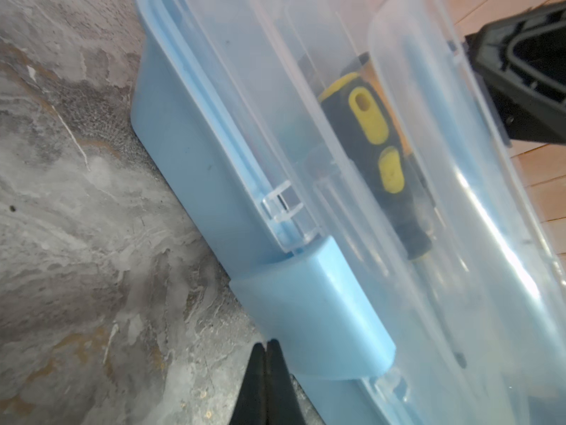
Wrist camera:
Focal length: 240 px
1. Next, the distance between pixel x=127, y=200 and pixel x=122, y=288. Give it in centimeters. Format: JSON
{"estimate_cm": 4.2}
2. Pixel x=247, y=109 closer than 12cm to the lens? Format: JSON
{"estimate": true}
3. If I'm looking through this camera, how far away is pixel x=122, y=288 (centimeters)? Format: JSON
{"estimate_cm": 11.0}
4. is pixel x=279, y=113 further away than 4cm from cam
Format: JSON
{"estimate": true}
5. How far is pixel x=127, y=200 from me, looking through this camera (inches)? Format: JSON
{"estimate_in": 4.8}
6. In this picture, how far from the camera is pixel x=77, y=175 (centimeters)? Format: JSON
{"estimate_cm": 11.0}
